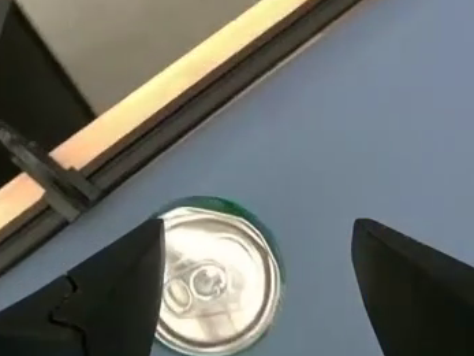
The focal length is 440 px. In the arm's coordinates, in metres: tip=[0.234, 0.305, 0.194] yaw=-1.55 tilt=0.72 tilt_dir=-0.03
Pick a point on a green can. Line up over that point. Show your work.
Green can: at (208, 281)
Where the gripper would land: (240, 270)
Error right in the picture: about -0.011 m
Error up in the picture: about -0.004 m
Picture right, in the arm's axes = (cos(yaw), sin(yaw)) = (cos(-1.55), sin(-1.55)) = (0.021, -1.000)
Picture up, in the arm's axes = (-sin(yaw), cos(yaw)) = (1.000, 0.021)
Move = error right * picture right + error up * picture up = -0.011 * (0.021, -1.000) + (-0.004) * (1.000, 0.021) = (-0.004, 0.011) m
New position = tip + move = (0.234, 0.305) + (-0.004, 0.011) = (0.230, 0.316) m
Distance to move = sqrt((-0.004)^2 + 0.011^2) = 0.012 m
Lined up before the move (within 0.02 m)? 0.012 < 0.02, so yes
